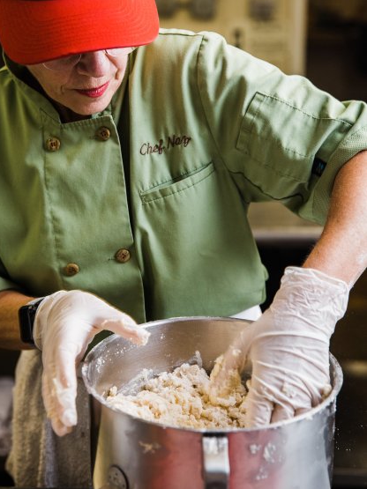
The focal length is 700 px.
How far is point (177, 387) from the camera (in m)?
1.028
